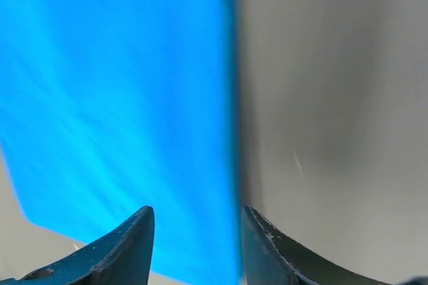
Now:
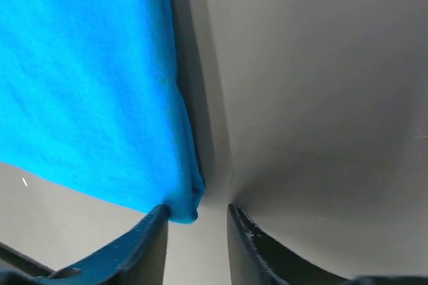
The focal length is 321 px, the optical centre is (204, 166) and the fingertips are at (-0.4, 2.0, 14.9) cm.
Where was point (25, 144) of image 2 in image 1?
[90, 220]
